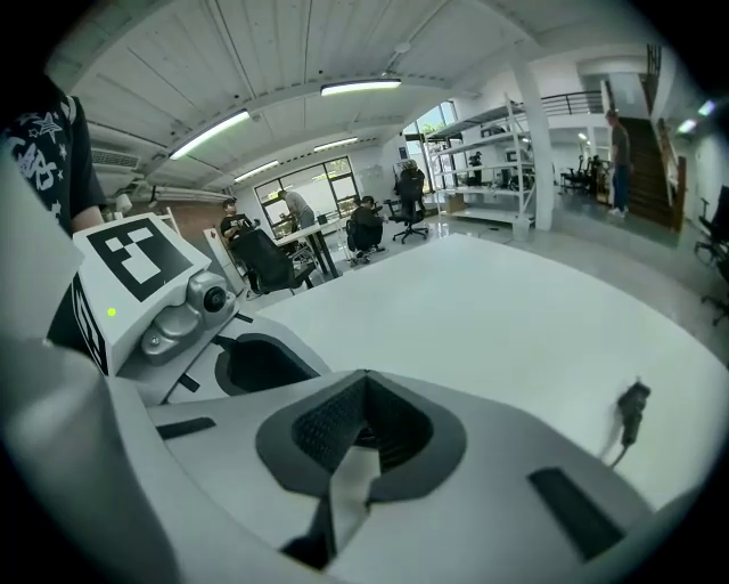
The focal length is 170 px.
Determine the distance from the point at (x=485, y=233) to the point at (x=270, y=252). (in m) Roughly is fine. About 2.9 metres
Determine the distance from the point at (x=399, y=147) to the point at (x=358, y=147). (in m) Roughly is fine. About 1.4 metres
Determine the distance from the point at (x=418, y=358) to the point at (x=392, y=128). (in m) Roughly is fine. About 5.8 metres
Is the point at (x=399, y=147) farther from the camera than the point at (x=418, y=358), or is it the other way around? The point at (x=399, y=147)
